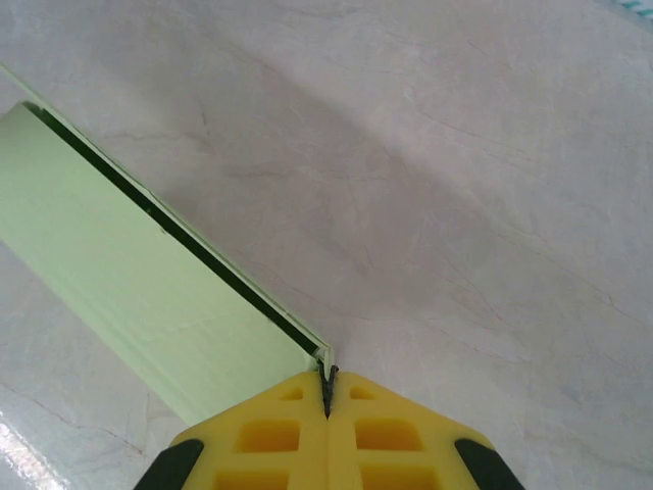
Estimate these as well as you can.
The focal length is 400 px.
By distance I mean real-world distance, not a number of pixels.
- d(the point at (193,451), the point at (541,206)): 25 cm
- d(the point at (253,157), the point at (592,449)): 26 cm
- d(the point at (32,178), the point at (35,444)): 16 cm
